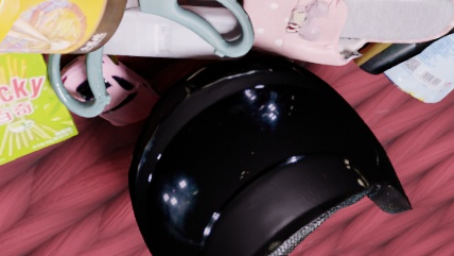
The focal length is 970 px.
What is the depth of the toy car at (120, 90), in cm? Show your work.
Edge pixels: (72, 60), (146, 117)
True size ≈ 8.5 cm
Apparent size = √((146 − 72)² + (117 − 60)²) = 93 px
Distance = focal length × true size / apparent size = 970 × 8.5 / 93 = 88.7 cm
